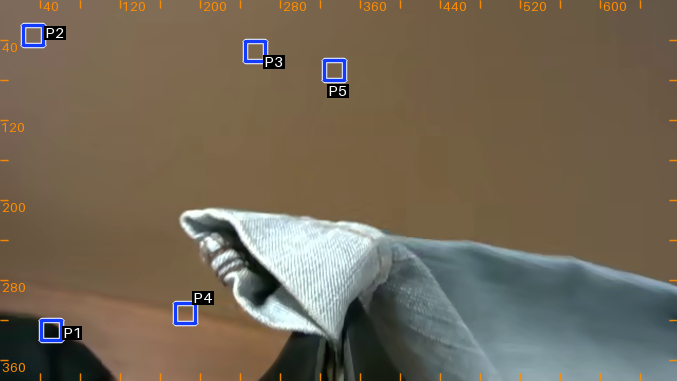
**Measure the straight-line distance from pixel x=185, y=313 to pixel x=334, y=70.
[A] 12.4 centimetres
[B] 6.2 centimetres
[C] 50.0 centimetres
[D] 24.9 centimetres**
C

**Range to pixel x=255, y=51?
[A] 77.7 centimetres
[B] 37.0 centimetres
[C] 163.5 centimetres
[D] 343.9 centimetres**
B

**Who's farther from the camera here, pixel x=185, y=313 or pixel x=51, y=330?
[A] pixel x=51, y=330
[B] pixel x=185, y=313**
B

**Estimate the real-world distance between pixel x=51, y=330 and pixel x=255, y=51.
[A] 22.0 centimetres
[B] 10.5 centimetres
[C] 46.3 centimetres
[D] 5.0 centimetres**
C

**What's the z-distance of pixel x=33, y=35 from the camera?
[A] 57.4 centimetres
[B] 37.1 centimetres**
B

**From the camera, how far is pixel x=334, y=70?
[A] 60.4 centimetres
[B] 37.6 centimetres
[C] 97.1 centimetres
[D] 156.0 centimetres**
B

